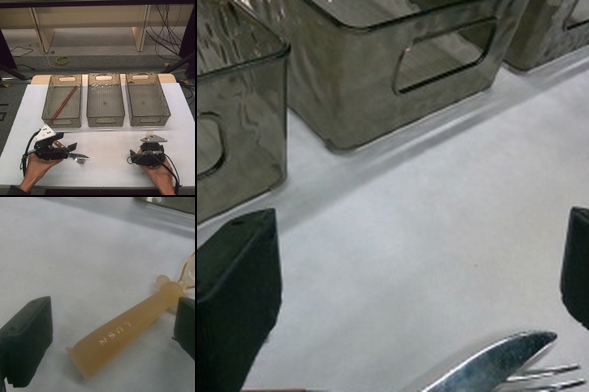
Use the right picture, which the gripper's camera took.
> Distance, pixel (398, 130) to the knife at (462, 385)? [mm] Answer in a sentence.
Pixel (398, 130) and the knife at (462, 385) are 155 millimetres apart.
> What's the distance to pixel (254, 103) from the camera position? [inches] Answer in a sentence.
Looking through the camera, pixel (254, 103) is about 6.4 inches away.
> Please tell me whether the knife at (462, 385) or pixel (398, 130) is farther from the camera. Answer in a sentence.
In this photo, of the knife at (462, 385) and pixel (398, 130), the more distant one is pixel (398, 130).
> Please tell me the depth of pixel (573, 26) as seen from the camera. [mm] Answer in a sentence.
Pixel (573, 26) is at a depth of 338 millimetres.
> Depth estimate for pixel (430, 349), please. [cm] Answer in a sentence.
Along the camera's viewing axis, pixel (430, 349) is 16.9 centimetres out.
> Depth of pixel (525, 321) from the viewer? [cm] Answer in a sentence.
Looking through the camera, pixel (525, 321) is about 18.6 centimetres away.
